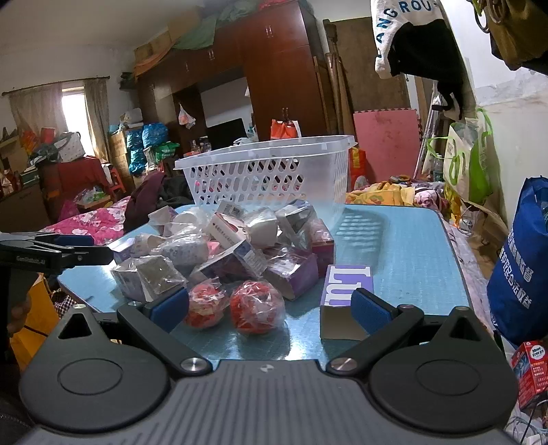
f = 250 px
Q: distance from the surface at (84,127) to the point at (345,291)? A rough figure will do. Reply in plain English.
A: roughly 14 feet
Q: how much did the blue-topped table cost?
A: Can't tell the table's price from a photo.
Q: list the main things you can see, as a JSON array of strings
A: ["blue-topped table", "pile of small packaged items", "round reddish items", "upright box with a dark front", "white ribbed basket", "dark wooden cabinet", "hanging clothes", "blue bag", "black gripper parts"]
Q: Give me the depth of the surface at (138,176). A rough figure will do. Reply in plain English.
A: Close to 10 feet.
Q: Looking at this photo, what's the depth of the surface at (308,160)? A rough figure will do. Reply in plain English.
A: The surface at (308,160) sits about 1 foot away.
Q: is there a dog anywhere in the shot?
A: No, there's no dog in view.
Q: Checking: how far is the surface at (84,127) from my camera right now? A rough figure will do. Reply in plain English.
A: The surface at (84,127) sits about 9 feet away.
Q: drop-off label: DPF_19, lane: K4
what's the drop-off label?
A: DPF_19
